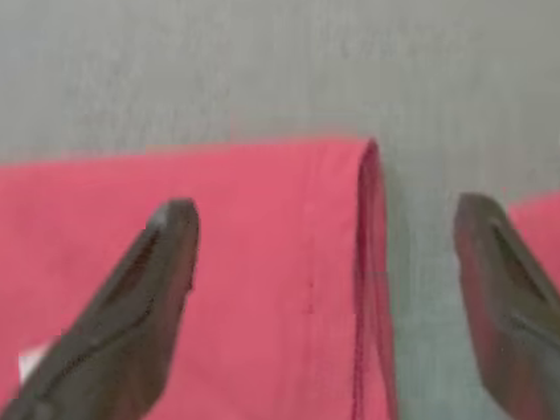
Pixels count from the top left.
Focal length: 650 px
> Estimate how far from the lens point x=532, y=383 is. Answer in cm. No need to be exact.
8
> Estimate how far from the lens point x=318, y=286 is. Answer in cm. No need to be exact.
17
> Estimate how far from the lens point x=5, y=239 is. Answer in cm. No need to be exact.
20
